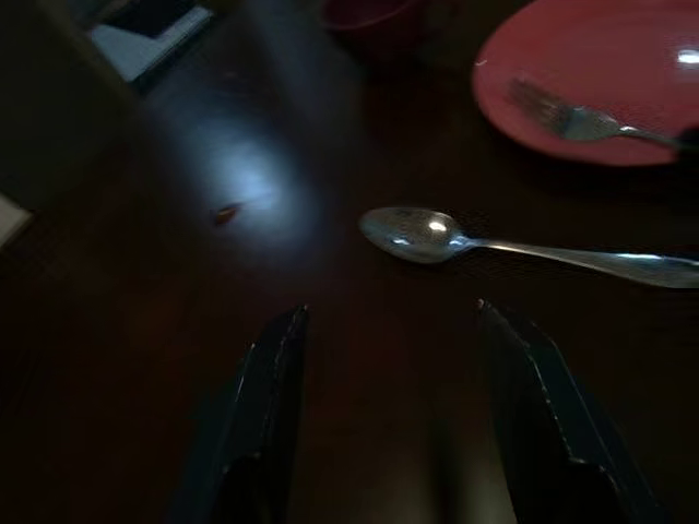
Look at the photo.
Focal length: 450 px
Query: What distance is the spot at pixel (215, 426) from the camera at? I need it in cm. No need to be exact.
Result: 7
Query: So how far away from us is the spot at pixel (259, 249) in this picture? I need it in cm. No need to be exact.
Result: 32
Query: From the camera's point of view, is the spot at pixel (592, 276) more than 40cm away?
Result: no
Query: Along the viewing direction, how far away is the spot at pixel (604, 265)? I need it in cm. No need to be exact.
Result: 23
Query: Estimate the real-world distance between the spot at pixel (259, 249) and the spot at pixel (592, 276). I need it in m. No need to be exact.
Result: 0.21
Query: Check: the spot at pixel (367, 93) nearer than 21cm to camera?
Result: no
